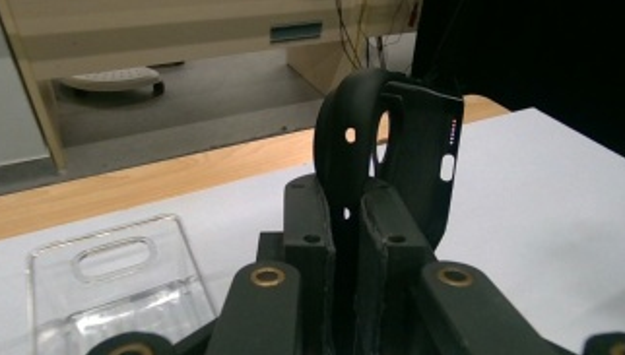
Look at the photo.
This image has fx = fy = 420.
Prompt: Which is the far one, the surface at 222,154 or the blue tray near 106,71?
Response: The camera can't see the blue tray from here.

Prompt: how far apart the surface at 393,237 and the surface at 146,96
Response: It comes to 1.959 meters.

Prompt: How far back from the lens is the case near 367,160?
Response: Close to 0.101 meters.

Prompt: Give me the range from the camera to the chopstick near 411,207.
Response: The camera can't see the chopstick from here.

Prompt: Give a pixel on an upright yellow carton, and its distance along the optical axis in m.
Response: This photo doesn't show any upright yellow carton.

